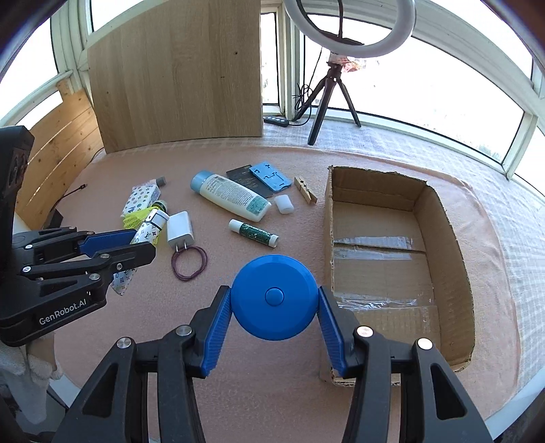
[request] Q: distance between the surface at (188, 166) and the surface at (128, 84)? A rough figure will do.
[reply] Approximately 340 mm
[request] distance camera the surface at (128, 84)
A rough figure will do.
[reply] Approximately 348 mm
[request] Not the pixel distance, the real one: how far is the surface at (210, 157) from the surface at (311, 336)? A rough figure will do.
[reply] Approximately 378 mm
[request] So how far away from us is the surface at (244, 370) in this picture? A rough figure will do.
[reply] Approximately 187 mm
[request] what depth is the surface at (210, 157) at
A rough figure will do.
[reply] Approximately 404 mm
